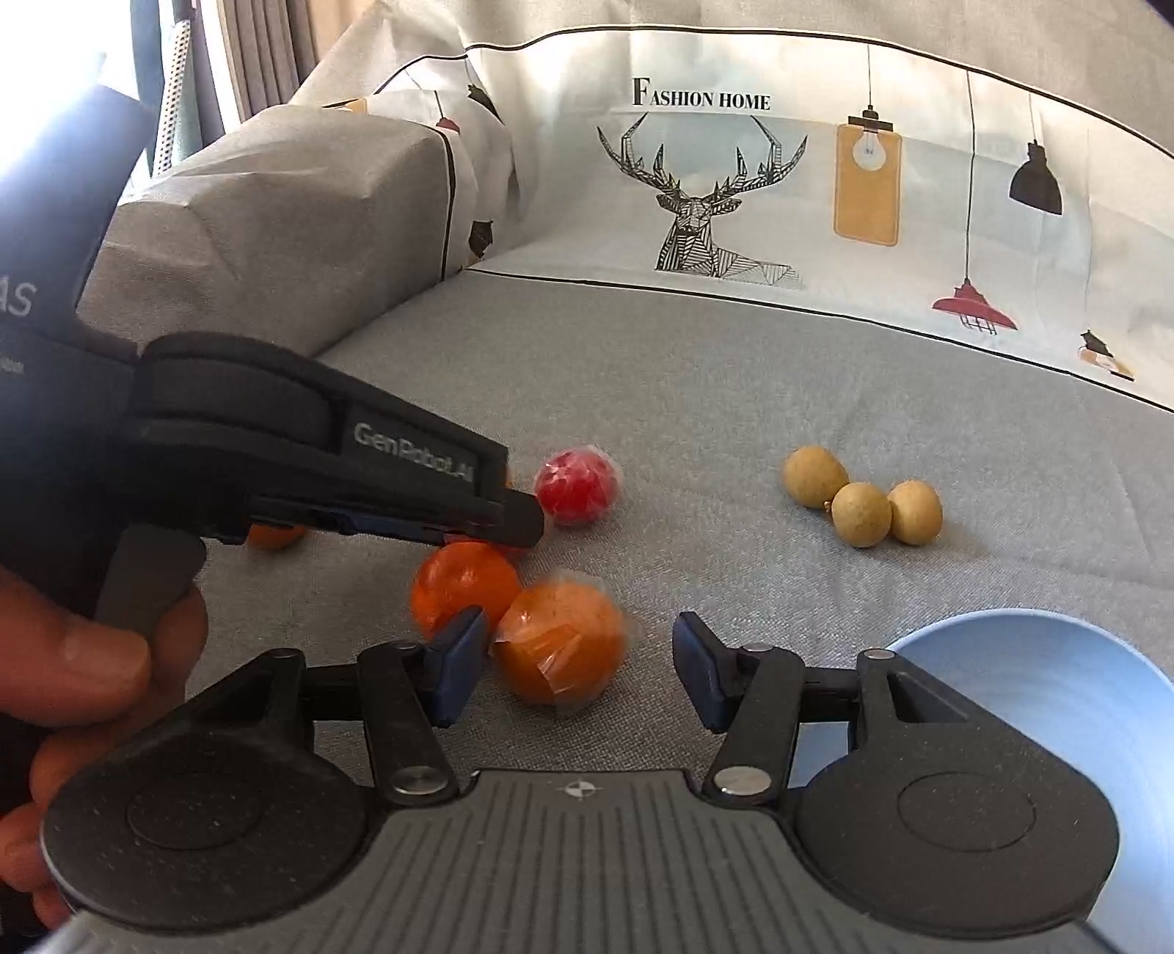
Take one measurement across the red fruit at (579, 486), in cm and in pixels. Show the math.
Real span ≈ 3.0 cm
Opposite edges: (551, 458), (605, 512)
Span in the image = √((605 − 551)² + (512 − 458)²) = 76 px
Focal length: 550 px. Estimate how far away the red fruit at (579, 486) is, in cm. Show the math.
Distance = focal length × real span / span in the image = 550 × 3.0 / 76 = 21.7 cm
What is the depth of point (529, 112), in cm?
44.6
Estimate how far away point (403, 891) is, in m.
0.037
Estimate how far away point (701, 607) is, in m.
0.192
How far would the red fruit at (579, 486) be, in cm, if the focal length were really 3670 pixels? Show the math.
Distance = focal length × real span / span in the image = 3670 × 3.0 / 76 = 144.9 cm
